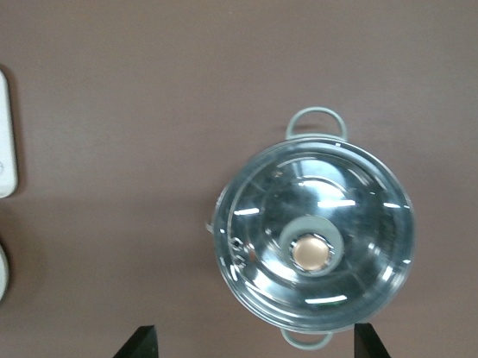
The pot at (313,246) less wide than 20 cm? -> no
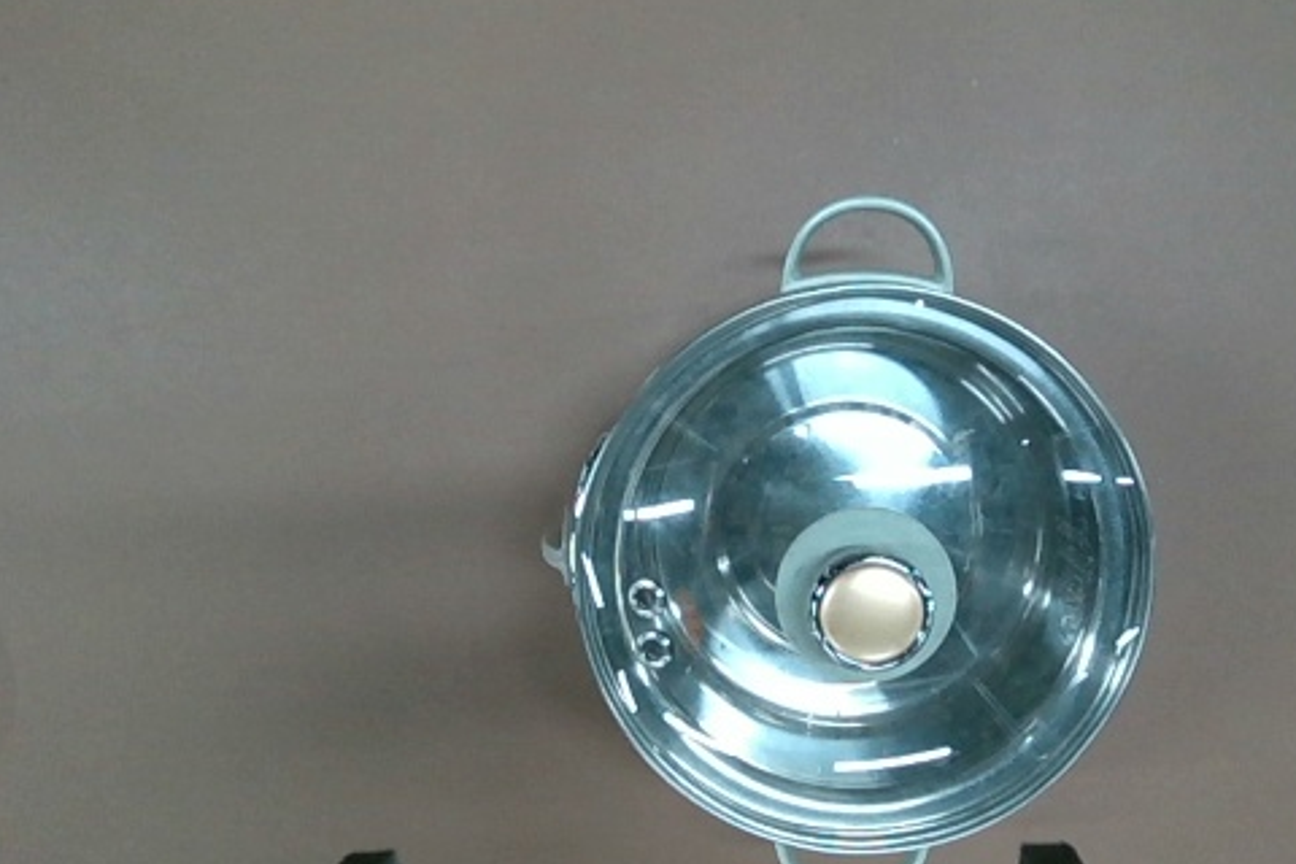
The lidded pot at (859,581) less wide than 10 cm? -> no
